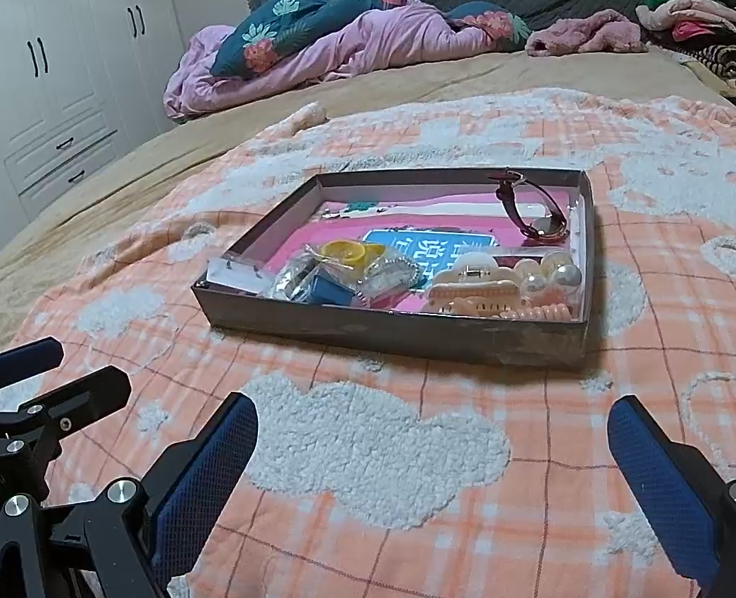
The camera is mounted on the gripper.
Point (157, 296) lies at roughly 0.438 m from the camera.
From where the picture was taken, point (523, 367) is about 0.255 m away.
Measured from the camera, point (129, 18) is 2.052 m away.
